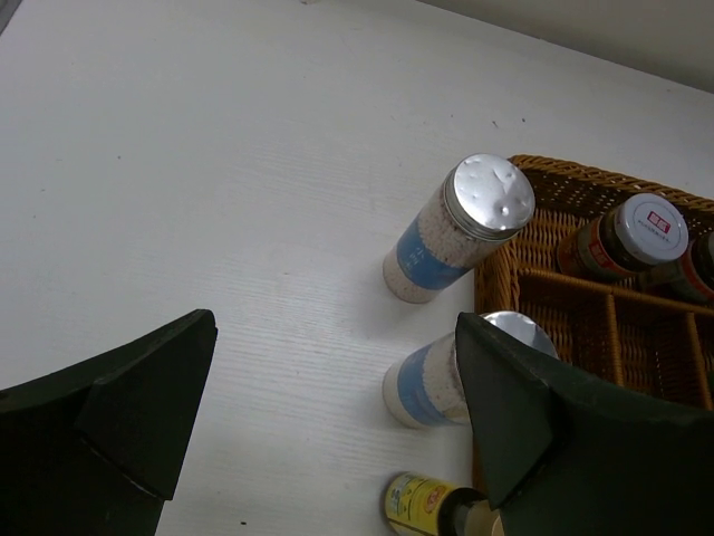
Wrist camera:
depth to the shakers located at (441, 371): 254 millimeters
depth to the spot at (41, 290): 334 millimeters
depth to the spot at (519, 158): 405 millimeters
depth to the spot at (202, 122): 419 millimeters
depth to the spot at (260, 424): 333 millimeters
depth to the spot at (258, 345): 354 millimeters
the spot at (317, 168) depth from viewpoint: 427 millimeters
